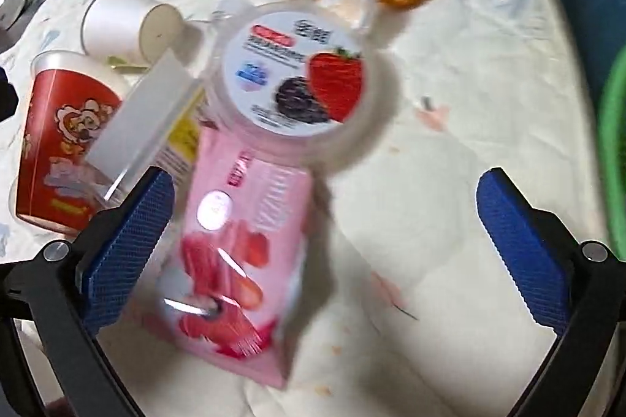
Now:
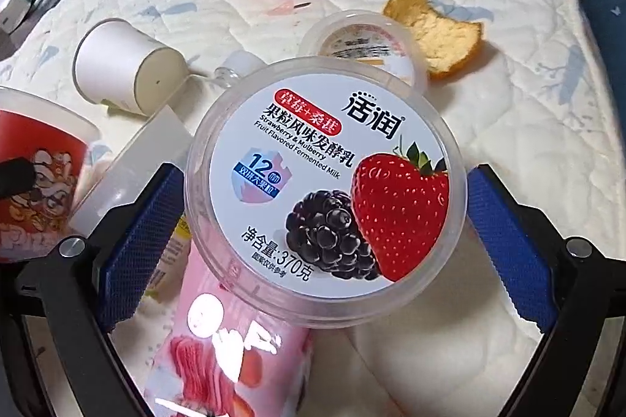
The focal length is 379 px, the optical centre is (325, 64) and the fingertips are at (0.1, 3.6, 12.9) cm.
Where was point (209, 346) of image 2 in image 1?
[218, 237]
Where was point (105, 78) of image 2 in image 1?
[112, 37]
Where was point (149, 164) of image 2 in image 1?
[156, 100]
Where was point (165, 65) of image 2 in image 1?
[165, 21]
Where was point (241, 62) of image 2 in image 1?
[234, 6]
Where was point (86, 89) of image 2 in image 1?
[95, 51]
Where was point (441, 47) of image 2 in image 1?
out of view
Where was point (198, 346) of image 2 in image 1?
[208, 239]
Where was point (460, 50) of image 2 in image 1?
out of view
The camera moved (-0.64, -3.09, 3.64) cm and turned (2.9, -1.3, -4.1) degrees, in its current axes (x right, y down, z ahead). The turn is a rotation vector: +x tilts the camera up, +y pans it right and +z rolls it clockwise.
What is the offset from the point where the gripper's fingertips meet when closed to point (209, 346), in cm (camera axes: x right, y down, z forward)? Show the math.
In image 1: (218, 237)
Lens distortion: too large to triangulate
Estimated depth ≈ 11.6 cm
Right of the camera ≈ -4.7 cm
Down from the camera ≈ 11.4 cm
From the fingertips = (right, down, depth) − fingertips = (-4.7, 11.4, 11.6) − (0.1, 3.6, 12.9) = (-4.8, 7.8, -1.3) cm
Between the fingers? no
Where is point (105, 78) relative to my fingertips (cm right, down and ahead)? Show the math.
In image 1: (112, 37)
Lens distortion: too large to triangulate
Estimated depth ≈ 24.4 cm
Right of the camera ≈ -16.1 cm
Down from the camera ≈ 1.0 cm
From the fingertips = (right, down, depth) − fingertips = (-16.1, 1.0, 24.4) − (0.1, 3.6, 12.9) = (-16.2, -2.6, 11.5) cm
Between the fingers? no
